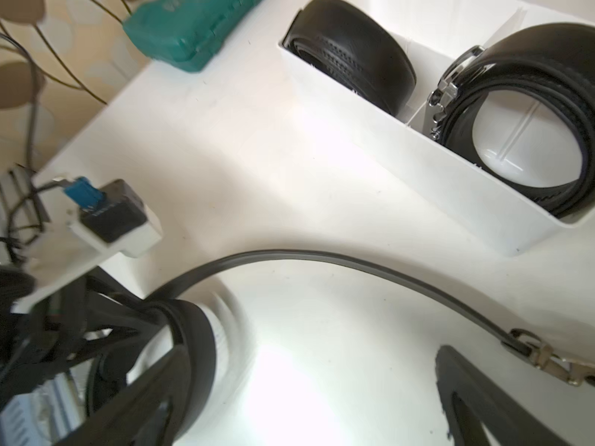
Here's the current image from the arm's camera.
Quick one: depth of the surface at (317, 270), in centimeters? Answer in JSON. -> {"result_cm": 26.2}
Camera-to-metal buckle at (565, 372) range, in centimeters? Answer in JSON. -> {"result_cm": 17.3}
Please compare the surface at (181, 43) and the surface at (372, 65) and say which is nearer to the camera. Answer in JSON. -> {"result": "surface at (372, 65)"}
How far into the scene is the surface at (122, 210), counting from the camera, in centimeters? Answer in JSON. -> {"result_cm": 18.3}
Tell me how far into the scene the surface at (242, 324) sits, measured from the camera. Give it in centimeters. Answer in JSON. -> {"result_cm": 26.5}
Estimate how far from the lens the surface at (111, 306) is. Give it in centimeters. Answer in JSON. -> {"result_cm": 21.8}
